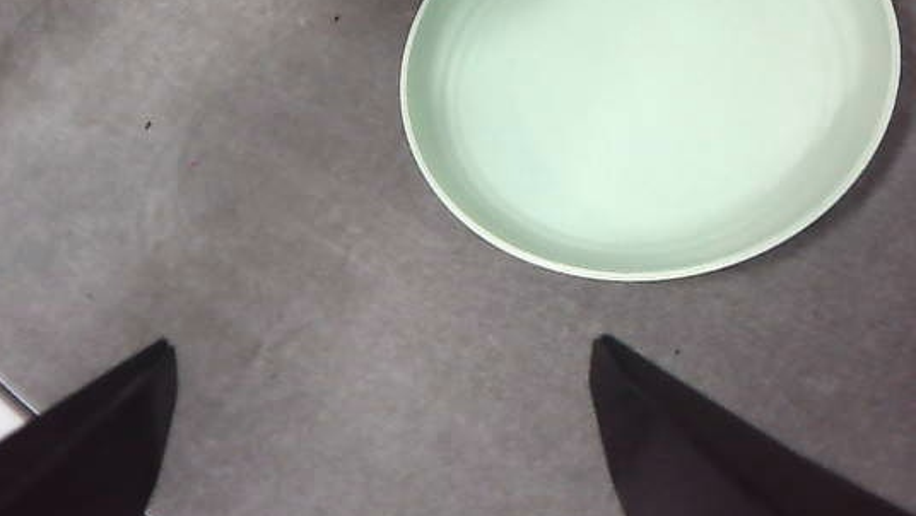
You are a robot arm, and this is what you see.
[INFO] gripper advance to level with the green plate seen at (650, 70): 23.4 cm
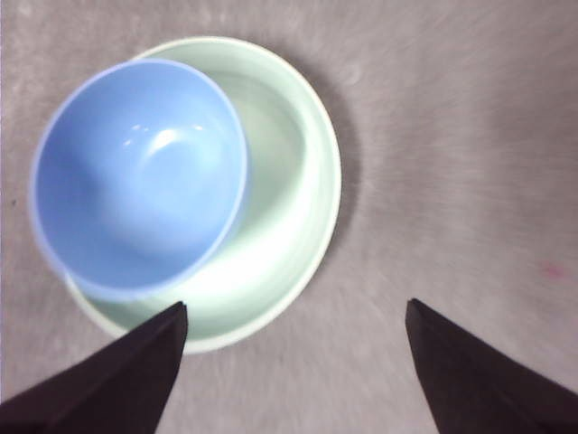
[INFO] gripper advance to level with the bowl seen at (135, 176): 17.9 cm
